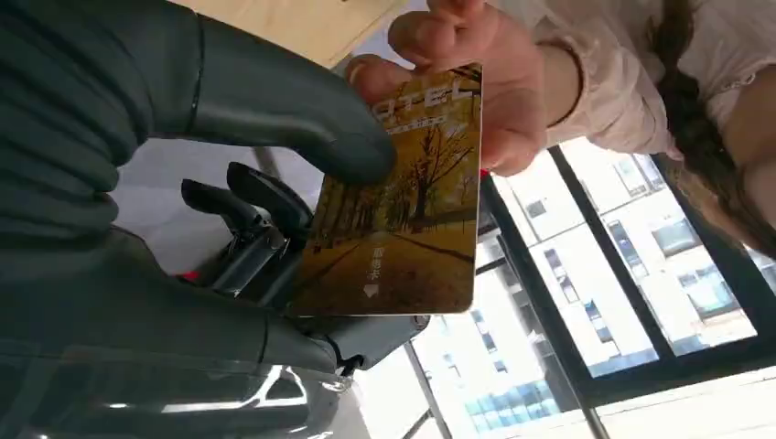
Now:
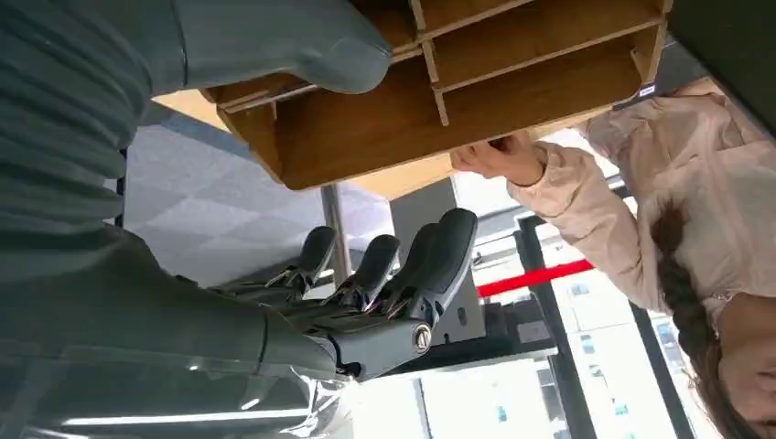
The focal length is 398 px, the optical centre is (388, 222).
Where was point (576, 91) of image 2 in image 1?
out of view
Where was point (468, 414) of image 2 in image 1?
[456, 349]
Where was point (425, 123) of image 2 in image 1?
out of view
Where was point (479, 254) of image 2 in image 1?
hidden
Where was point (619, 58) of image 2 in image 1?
out of view
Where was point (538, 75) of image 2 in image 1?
out of view
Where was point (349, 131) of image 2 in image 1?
out of view
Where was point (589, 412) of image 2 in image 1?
[563, 320]
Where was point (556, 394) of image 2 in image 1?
[532, 311]
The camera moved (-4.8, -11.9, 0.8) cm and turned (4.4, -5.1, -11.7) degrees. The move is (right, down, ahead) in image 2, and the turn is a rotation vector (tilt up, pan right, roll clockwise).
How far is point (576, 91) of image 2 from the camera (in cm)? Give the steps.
In image 1: out of view, so can't triangulate
Depth by eye: about 19.9 cm
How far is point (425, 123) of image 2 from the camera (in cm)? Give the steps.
In image 1: out of view, so can't triangulate
Depth by eye: about 21.7 cm
